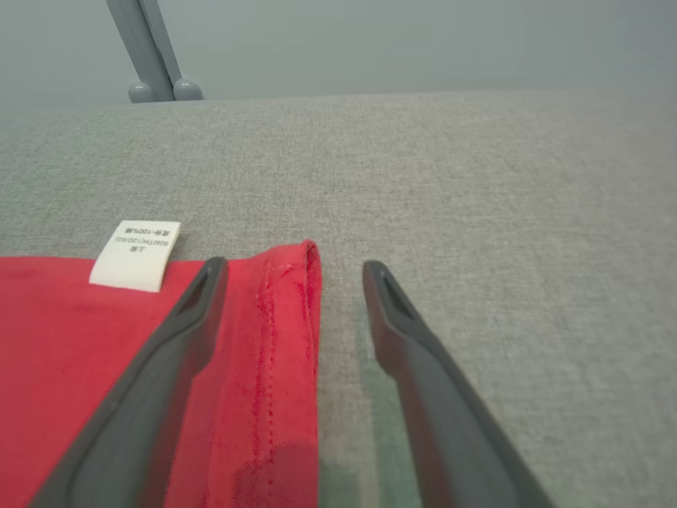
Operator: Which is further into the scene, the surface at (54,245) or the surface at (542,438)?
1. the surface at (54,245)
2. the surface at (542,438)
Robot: 1. the surface at (54,245)
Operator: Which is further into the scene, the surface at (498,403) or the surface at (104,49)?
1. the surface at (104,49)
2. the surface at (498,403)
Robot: 1. the surface at (104,49)
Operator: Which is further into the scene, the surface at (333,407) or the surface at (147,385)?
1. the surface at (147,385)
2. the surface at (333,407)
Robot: 2. the surface at (333,407)
